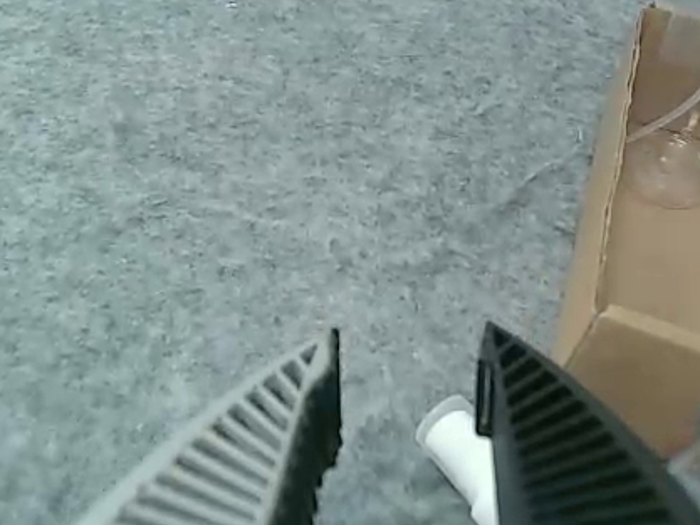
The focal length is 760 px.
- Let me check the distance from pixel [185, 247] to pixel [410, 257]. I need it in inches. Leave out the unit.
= 3.0
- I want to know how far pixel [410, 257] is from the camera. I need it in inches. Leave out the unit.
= 10.4
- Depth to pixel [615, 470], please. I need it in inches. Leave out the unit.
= 3.5
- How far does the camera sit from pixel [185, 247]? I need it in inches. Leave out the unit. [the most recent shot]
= 10.4
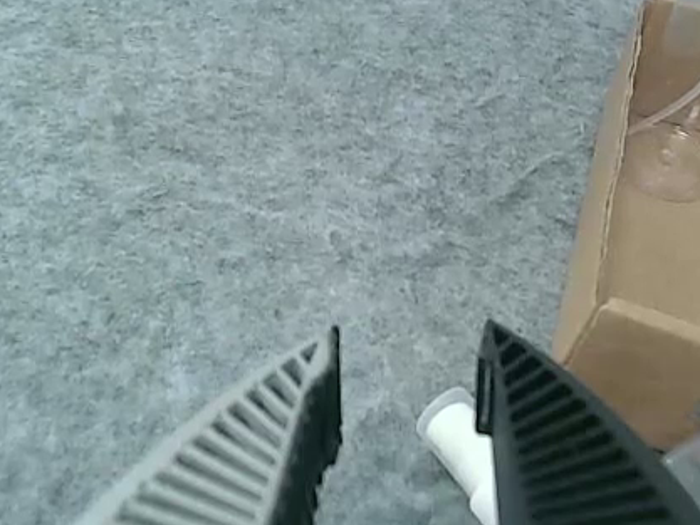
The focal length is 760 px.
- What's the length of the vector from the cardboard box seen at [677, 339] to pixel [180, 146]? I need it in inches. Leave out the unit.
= 7.2
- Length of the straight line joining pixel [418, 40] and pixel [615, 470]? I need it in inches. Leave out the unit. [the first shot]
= 11.0
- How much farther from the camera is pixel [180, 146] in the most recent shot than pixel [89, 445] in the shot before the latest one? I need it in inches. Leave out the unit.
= 2.1
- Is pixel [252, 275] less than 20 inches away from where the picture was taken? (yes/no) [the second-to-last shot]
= Yes
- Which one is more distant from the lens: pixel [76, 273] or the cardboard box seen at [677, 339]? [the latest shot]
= pixel [76, 273]
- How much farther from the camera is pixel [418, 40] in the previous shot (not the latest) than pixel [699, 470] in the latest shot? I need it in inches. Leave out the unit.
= 5.9
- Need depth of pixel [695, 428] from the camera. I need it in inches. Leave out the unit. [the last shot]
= 7.6
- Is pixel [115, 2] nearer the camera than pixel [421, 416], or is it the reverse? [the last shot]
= pixel [421, 416]
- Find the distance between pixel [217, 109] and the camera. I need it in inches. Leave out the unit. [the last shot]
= 11.4
